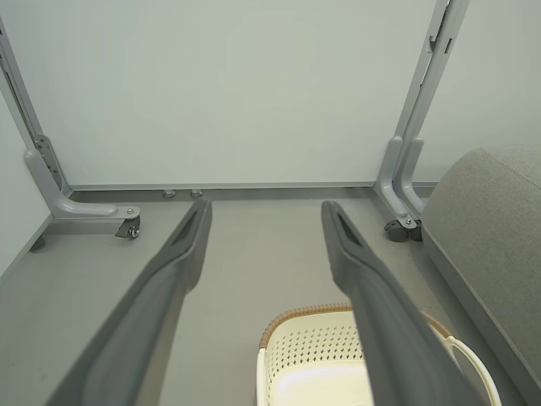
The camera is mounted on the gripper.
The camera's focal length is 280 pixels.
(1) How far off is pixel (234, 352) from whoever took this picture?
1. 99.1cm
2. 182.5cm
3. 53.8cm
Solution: 3.
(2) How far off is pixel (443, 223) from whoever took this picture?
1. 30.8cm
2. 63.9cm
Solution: 2.
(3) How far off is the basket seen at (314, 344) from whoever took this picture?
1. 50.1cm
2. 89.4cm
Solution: 1.
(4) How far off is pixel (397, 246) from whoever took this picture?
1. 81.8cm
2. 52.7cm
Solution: 1.
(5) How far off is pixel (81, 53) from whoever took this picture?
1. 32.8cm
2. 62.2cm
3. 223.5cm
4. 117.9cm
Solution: 2.
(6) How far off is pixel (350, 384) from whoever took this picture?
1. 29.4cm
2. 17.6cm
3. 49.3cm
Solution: 3.
